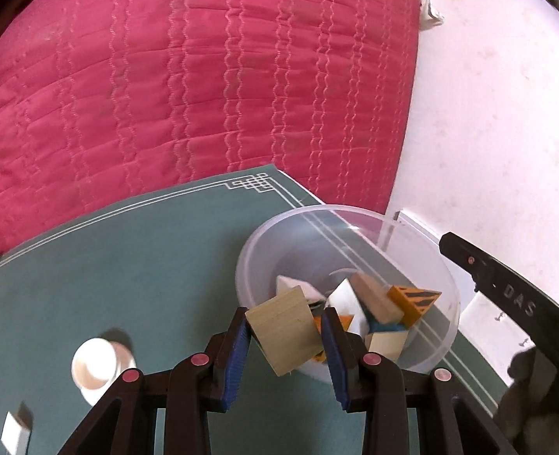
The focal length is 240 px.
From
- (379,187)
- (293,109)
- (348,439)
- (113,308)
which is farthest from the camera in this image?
(379,187)

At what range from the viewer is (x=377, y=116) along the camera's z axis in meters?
0.578

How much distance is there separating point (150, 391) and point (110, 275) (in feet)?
0.768

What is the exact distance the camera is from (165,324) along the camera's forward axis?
0.191 meters

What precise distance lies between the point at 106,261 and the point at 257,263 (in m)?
0.203

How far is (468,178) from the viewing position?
54.9 cm

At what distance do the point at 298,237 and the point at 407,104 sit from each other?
64.6cm

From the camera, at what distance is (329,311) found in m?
0.105

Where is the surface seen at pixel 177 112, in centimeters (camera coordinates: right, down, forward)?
(-17.8, -20.4, 35.9)

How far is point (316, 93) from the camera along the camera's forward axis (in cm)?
46.6

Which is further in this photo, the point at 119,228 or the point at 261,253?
the point at 119,228

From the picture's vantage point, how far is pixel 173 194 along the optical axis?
1.264 feet

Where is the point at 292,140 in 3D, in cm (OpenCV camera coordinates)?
(2.7, -19.1, 50.4)

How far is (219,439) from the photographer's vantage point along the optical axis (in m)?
0.115

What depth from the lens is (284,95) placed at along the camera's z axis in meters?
0.439

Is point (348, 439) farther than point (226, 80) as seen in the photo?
No

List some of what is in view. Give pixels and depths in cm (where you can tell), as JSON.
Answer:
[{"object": "white block", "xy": [16, 437]}, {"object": "pale wooden block", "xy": [284, 333], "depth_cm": 10.3}, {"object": "clear plastic bowl", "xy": [448, 327]}, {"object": "green mat", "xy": [131, 273], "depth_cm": 23.8}, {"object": "tan wooden bar", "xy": [376, 298], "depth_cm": 19.5}, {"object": "small white cup", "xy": [94, 363]}]

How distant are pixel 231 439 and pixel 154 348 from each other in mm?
102
